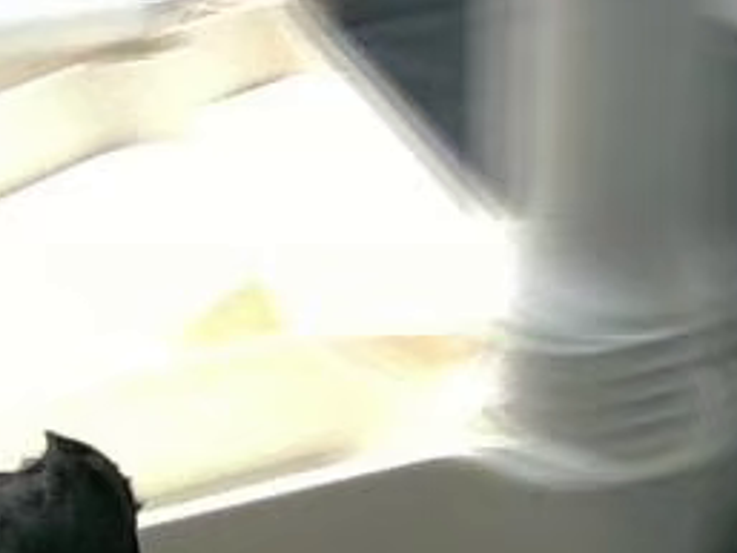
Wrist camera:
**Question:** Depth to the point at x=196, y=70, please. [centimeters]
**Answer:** Roughly 50.7 cm.

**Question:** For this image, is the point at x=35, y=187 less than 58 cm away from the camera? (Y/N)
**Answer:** Y.

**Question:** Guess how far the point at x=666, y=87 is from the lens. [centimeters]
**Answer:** Roughly 20.7 cm.

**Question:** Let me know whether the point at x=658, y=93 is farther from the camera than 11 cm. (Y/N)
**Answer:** Y.

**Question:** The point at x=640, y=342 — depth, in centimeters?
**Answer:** Roughly 22.7 cm.

